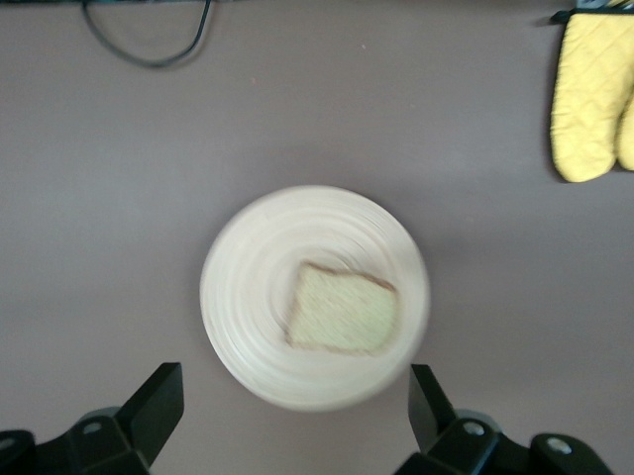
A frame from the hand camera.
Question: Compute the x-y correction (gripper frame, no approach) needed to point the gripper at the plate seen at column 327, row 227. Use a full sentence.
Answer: The alignment correction needed for the plate seen at column 327, row 227 in gripper coordinates is 20 mm right and 50 mm up.

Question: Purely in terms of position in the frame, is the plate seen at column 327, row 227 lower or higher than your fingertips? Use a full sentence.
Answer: In the frame, the plate seen at column 327, row 227 appears higher than the fingertips.

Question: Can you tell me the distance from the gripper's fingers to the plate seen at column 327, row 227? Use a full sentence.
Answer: The straight-line distance between the gripper tips and the plate seen at column 327, row 227 is 377 mm.

